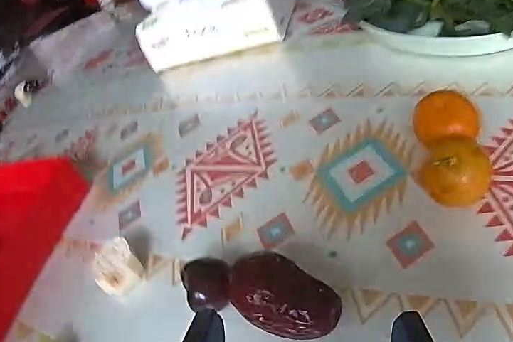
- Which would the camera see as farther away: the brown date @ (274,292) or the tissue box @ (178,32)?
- the tissue box
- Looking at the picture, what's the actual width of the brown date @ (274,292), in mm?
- 29 millimeters
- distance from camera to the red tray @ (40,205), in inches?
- 10.7 inches
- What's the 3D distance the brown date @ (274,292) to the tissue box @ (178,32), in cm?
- 29.9 centimeters
